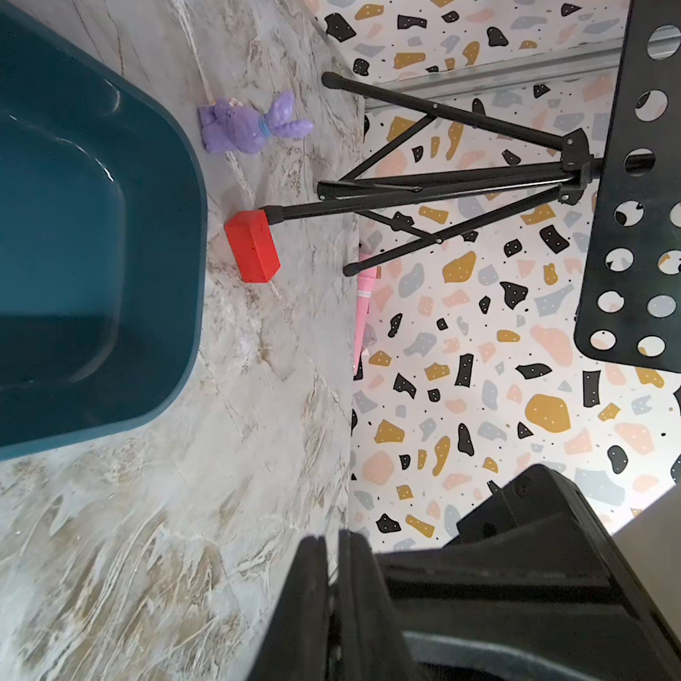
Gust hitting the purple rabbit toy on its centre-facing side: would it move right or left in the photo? Left
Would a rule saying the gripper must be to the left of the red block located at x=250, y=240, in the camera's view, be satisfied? No
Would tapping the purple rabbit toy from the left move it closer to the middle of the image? Yes
